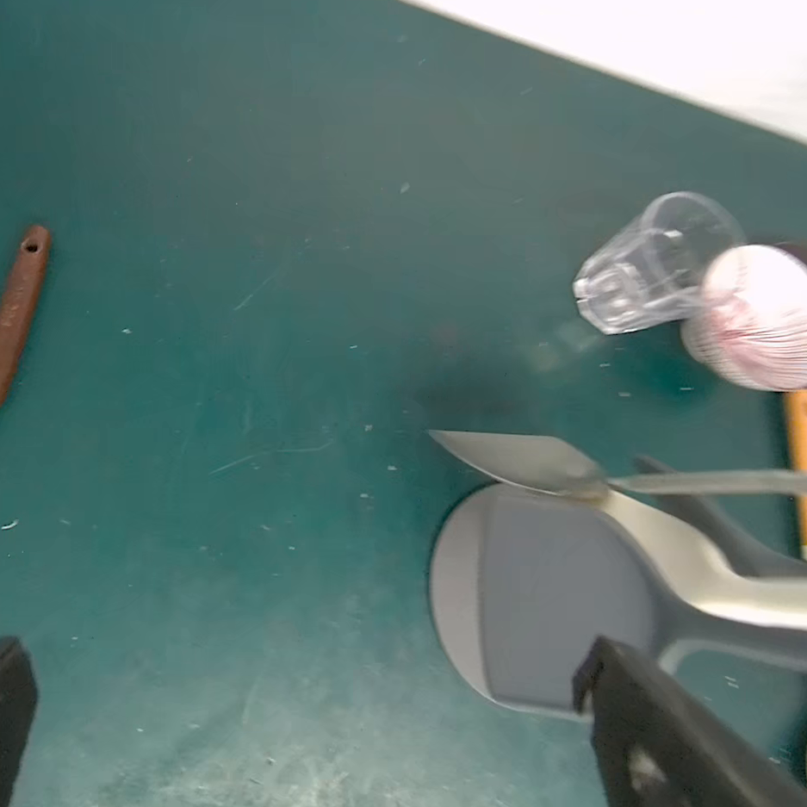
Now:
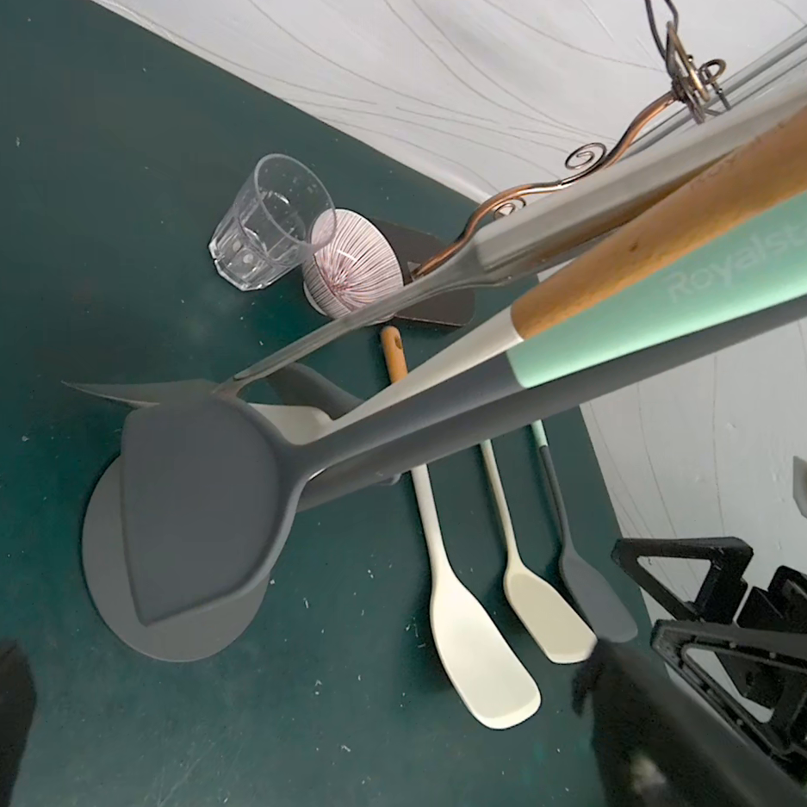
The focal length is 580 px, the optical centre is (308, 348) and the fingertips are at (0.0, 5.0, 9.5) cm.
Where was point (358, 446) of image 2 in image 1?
[773, 656]
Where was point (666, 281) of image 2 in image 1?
out of view
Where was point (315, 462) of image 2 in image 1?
[706, 634]
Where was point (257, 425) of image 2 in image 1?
[634, 556]
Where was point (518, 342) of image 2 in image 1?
out of view
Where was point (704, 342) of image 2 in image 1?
out of view
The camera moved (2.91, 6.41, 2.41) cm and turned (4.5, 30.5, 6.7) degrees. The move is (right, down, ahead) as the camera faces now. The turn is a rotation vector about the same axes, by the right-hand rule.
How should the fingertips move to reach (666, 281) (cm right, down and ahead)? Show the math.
In image 1: out of view, so can't triangulate
Estimated depth: about 13.8 cm
Right of the camera = (x - centre x) * depth / focal length = (666 - 308) * 13.8 / 580 = 8.5 cm
Down from the camera = (y - centre y) * depth / focal length = (281 - 348) * 13.8 / 580 = -1.6 cm
Offset = (right, down, depth) - fingertips = (8.5, -1.6, 13.8) - (0.0, 5.0, 9.5) = (8.5, -6.6, 4.3) cm
Would closing now pinch that exact spot? no
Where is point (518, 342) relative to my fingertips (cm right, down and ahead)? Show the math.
In image 1: out of view, so can't triangulate
Estimated depth: about 17.5 cm
Right of the camera = (x - centre x) * depth / focal length = (518 - 308) * 17.5 / 580 = 6.3 cm
Down from the camera = (y - centre y) * depth / focal length = (342 - 348) * 17.5 / 580 = -0.2 cm
Offset = (right, down, depth) - fingertips = (6.3, -0.2, 17.5) - (0.0, 5.0, 9.5) = (6.3, -5.2, 8.0) cm
Would closing now pinch that exact spot? no
